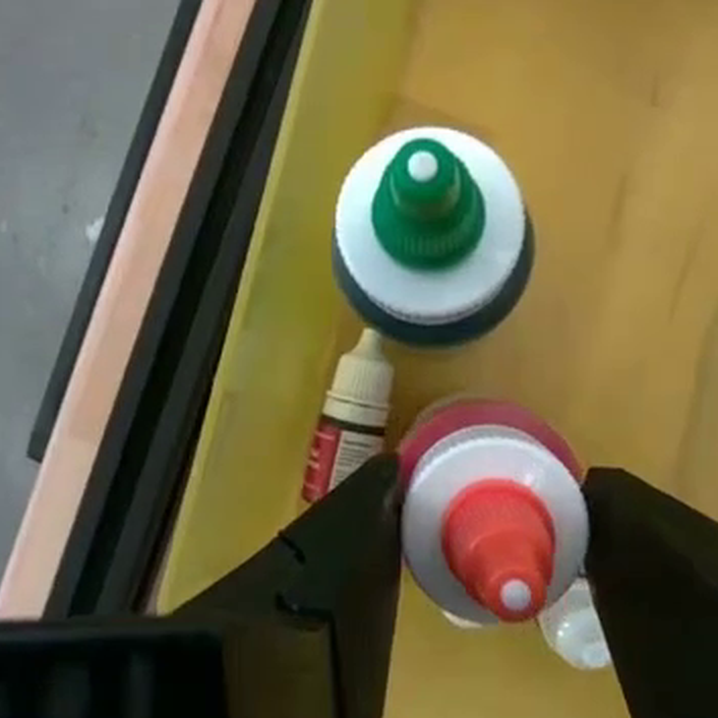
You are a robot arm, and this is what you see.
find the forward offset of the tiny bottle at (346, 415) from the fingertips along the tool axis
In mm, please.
About 60 mm along the axis.
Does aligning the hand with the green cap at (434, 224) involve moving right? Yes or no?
No.
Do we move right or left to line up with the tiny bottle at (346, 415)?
The answer is left.
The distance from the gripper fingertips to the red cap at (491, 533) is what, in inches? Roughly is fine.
I'd put it at 1 in.
